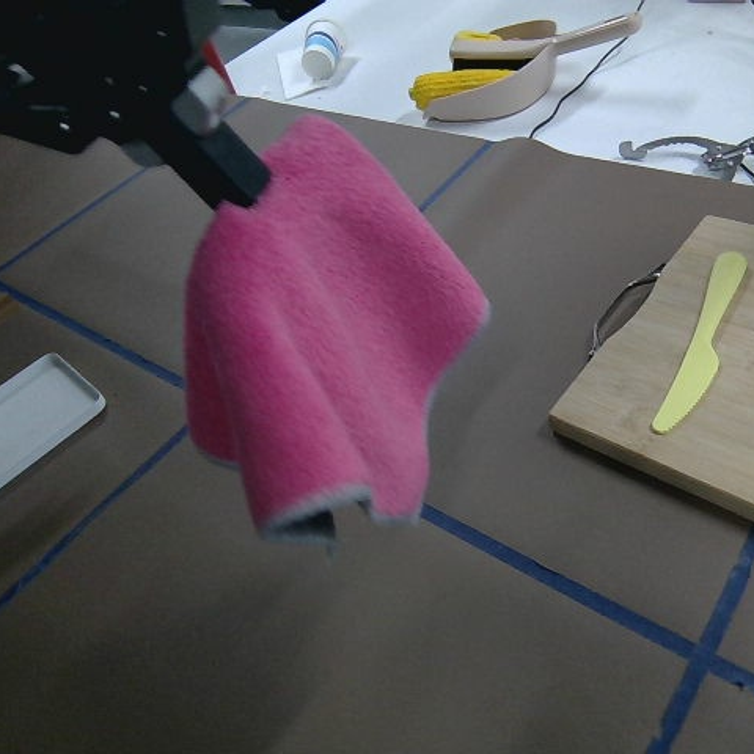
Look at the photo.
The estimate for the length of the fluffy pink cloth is 168 mm.
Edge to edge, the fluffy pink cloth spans 117 mm.
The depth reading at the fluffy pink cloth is 332 mm.
